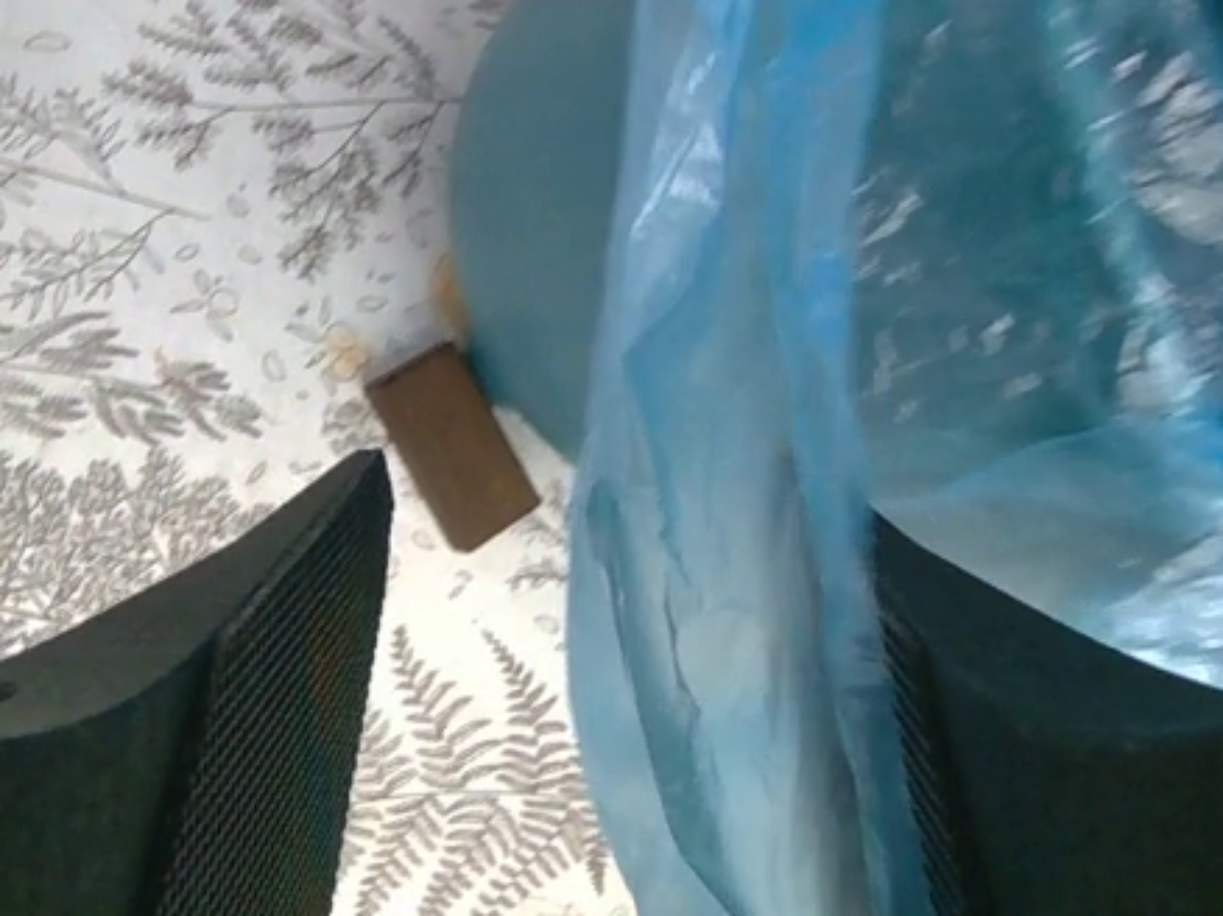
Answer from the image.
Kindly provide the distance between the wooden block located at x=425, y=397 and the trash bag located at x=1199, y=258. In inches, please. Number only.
10.5
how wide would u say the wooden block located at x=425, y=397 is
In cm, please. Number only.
3.0
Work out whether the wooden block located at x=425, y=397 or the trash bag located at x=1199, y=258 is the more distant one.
wooden block
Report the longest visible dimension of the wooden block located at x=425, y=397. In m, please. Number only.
0.060
